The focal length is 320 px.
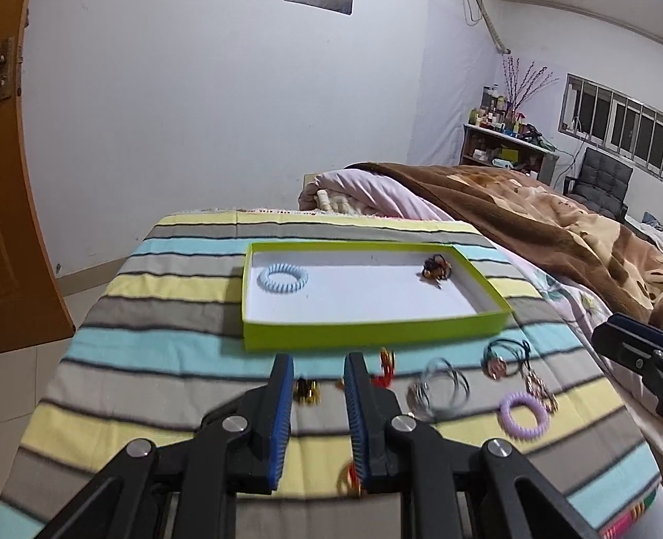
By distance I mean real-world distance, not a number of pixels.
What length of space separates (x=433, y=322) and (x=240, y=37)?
1.33 meters

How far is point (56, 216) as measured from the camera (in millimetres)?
900

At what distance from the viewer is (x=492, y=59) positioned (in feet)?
6.76

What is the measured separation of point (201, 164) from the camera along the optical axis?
4.007 ft

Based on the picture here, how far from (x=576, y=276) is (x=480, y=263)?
12.54 inches

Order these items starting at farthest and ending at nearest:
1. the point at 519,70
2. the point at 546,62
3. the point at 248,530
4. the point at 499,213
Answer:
the point at 519,70 → the point at 546,62 → the point at 499,213 → the point at 248,530

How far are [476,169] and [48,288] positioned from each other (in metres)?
1.61

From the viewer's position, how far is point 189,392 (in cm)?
22.0

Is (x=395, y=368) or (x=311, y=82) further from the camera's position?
(x=311, y=82)

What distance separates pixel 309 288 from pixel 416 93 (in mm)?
1895

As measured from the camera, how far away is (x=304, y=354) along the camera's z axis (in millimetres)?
274

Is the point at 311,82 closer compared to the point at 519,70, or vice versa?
the point at 311,82

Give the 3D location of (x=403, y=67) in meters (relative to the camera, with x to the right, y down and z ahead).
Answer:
(0.444, -1.206, 1.598)

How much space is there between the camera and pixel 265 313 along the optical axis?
12.36 inches

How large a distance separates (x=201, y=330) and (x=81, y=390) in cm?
13.0

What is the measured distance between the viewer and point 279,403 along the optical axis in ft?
0.28

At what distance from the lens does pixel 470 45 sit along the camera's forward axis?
1831 millimetres

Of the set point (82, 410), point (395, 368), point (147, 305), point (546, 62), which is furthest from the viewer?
point (546, 62)

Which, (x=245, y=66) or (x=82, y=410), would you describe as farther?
(x=245, y=66)

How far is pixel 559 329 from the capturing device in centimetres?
33.6

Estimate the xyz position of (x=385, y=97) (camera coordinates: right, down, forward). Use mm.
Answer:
(317, -991, 1631)

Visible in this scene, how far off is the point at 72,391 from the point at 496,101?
9.944 feet

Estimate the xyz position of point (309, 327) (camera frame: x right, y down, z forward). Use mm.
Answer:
(-18, 48, 262)
